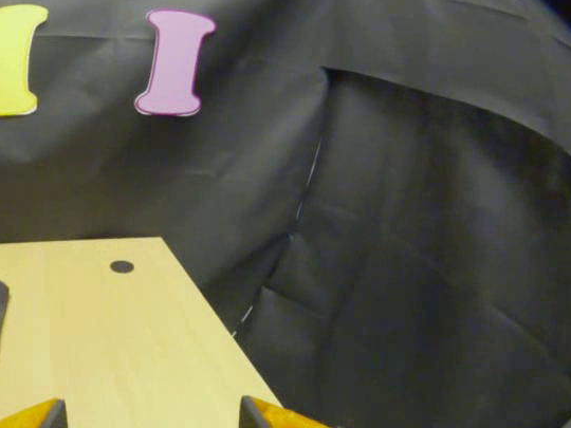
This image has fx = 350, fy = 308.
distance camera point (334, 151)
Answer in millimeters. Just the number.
939
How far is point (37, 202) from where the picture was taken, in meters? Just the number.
0.60
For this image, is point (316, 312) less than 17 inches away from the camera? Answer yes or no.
no
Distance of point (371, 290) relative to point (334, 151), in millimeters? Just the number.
428
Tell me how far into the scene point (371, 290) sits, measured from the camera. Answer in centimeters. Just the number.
88
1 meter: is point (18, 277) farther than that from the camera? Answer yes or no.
no
